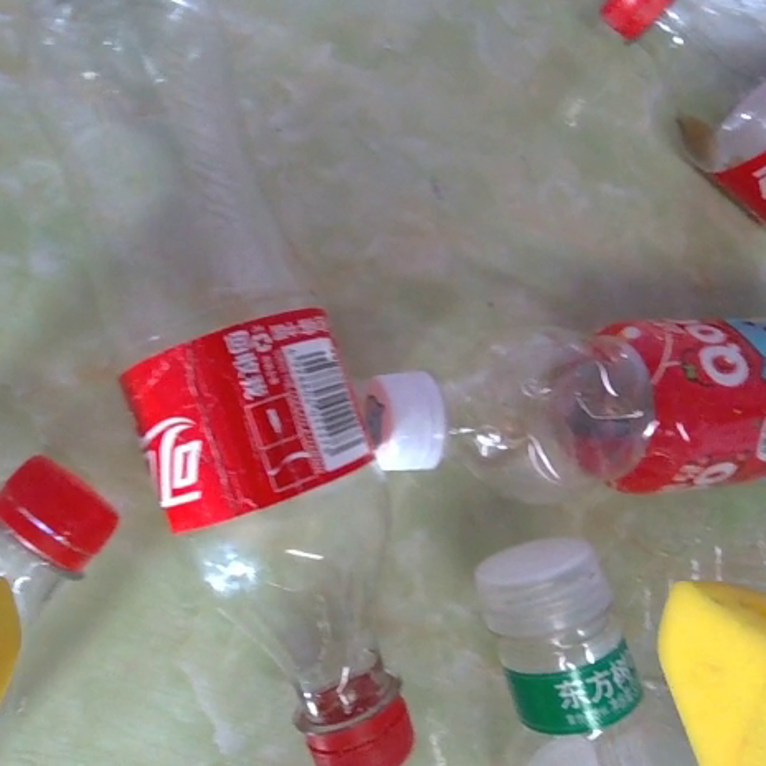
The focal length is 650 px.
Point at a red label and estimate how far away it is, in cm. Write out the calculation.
Location: (243, 410)
Edges: (146, 451), (347, 384)
Apparent span = √((347 - 146)² + (451 - 384)²) = 212 px
Physical span ≈ 5.5 cm
Distance = focal length × physical span / apparent span = 650 × 5.5 / 212 = 16.9 cm
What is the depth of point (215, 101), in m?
0.23
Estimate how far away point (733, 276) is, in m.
0.29
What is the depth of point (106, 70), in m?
0.22
